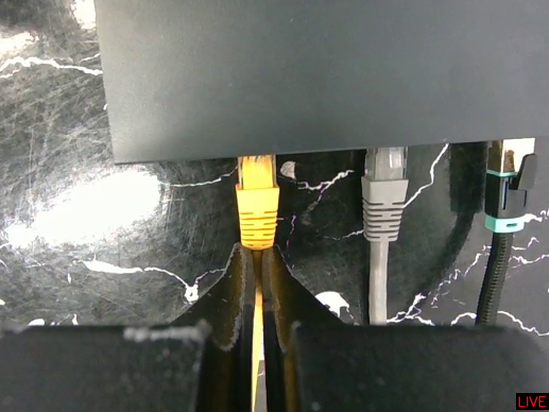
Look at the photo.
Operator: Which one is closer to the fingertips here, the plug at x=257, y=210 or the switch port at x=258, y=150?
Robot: The plug.
